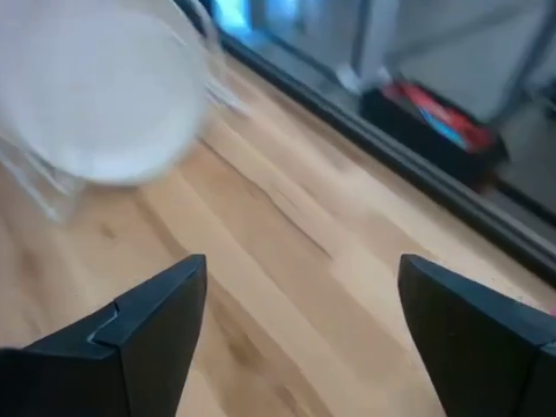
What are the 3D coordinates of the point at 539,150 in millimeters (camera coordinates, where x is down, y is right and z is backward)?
(-272, 1215, -1721)

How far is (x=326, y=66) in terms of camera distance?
2.209 metres

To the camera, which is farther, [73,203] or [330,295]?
[73,203]

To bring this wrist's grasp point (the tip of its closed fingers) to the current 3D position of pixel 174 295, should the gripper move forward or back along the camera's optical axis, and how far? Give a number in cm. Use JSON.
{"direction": "back", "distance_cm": 3.0}

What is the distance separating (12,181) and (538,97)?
2296 millimetres

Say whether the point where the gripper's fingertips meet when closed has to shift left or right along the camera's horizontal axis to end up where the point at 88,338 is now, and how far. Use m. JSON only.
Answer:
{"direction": "left", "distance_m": 0.041}

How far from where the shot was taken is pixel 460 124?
1181 millimetres

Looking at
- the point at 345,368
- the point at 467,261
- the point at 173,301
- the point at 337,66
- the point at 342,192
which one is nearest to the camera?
the point at 173,301

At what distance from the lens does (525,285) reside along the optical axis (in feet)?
1.032

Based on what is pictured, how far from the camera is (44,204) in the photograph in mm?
369

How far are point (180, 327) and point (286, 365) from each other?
21.2cm

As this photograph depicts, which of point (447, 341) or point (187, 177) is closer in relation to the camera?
point (447, 341)

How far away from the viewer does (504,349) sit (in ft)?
0.210

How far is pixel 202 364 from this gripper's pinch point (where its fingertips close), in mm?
202

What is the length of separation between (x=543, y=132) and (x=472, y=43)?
913mm

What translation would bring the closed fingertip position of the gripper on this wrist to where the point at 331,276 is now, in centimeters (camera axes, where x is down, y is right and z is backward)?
(4.0, 3.5, -21.2)

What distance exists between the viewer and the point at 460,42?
2.396m

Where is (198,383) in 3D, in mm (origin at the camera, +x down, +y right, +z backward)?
(124, -56, -265)

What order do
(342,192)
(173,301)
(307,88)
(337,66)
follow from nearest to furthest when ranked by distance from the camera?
(173,301) < (342,192) < (307,88) < (337,66)

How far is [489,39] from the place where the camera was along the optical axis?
2.419 metres

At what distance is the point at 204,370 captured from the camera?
271 millimetres

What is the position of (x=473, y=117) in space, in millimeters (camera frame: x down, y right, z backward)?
(-297, 636, -1209)

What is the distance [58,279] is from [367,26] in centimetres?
185.3

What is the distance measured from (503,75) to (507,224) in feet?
7.345

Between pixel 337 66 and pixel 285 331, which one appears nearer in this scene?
pixel 285 331

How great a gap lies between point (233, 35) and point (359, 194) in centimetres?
35.0

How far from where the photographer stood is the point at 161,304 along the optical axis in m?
0.073
